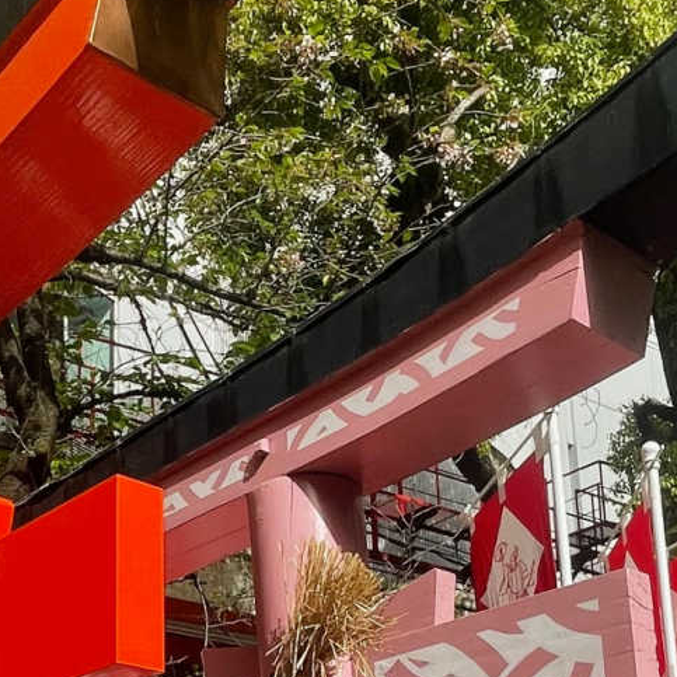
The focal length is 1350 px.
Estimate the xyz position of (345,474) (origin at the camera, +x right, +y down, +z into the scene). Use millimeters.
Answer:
(18, 375, 3727)

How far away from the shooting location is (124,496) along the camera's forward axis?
227cm

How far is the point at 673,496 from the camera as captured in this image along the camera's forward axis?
13.8 metres

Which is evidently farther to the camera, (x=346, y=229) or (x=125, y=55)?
(x=346, y=229)

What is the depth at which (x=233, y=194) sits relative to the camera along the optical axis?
8313 millimetres

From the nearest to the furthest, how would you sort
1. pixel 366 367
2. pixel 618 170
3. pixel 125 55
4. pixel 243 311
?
pixel 125 55, pixel 618 170, pixel 366 367, pixel 243 311

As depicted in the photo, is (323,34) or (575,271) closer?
(575,271)

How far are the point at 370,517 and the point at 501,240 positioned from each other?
25.9 feet

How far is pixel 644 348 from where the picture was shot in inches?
123

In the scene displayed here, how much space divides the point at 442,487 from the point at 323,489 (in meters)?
14.7

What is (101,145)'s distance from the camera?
2586 millimetres

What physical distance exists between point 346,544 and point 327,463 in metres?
0.24

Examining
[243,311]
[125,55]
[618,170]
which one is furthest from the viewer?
[243,311]

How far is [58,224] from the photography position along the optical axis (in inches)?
110

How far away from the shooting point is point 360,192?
28.1 feet

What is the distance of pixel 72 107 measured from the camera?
2500mm

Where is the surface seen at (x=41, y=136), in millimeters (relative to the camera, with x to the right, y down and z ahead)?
(-559, -377, 2556)

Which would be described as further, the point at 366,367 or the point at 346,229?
the point at 346,229

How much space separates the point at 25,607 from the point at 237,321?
5.93m

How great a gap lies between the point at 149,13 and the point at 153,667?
116cm

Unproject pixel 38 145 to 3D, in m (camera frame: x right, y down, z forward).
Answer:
(-0.57, -0.36, 2.58)

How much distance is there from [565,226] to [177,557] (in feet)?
5.42

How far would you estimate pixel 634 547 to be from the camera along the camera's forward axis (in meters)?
4.42
